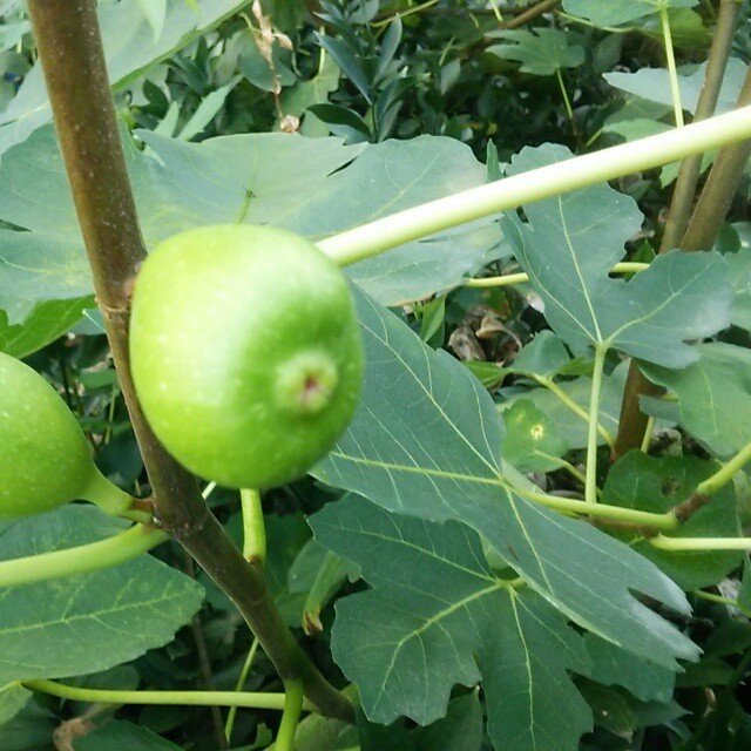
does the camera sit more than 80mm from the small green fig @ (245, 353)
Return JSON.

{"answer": true}

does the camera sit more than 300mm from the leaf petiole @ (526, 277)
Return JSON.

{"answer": true}

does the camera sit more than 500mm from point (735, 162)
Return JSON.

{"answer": false}

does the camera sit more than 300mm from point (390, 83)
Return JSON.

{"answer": true}

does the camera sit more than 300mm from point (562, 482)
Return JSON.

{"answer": true}

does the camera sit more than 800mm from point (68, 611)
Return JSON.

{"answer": false}

